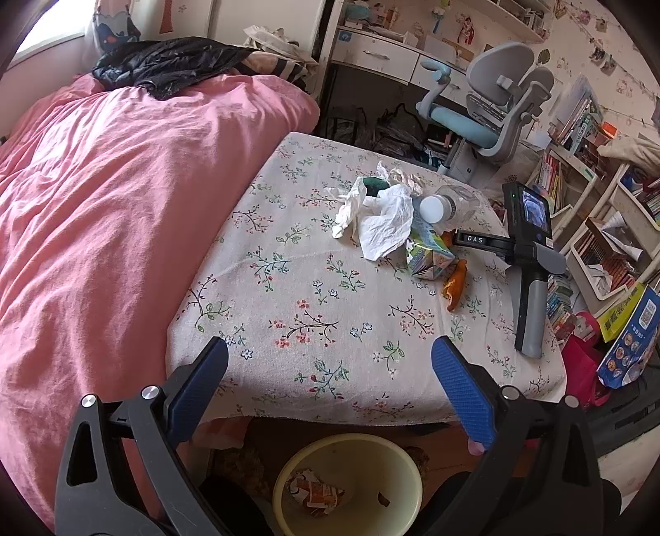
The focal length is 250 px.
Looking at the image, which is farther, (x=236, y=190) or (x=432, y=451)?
(x=432, y=451)

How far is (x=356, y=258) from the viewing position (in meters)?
0.29

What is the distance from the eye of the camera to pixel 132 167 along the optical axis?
0.22 m

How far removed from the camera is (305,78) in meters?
0.91

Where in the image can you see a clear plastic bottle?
(446,204)

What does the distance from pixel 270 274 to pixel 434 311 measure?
0.595ft

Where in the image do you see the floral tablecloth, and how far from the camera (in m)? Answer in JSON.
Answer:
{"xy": [314, 313], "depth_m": 0.228}

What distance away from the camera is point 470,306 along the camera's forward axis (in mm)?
284

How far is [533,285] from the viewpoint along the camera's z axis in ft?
0.76

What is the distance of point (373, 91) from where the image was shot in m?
1.44

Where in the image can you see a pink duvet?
(103, 206)

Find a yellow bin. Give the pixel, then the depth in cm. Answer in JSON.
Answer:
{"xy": [351, 438], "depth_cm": 30.2}

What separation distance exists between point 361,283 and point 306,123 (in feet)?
1.81

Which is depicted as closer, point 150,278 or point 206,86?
point 150,278

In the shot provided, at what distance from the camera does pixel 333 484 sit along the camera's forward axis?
0.40 meters

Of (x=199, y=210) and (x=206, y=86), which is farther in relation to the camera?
(x=206, y=86)

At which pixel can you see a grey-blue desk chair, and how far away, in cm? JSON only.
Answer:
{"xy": [487, 111], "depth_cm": 67.8}

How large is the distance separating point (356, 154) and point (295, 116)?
0.21 metres

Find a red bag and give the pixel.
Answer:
(582, 363)

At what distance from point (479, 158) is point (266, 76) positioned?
1.06 metres

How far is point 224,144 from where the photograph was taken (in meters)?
0.33

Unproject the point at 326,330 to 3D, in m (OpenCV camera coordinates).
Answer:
(-0.002, 0.055, 0.220)

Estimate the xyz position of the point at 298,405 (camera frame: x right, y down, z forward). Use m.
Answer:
(-0.026, 0.119, 0.196)
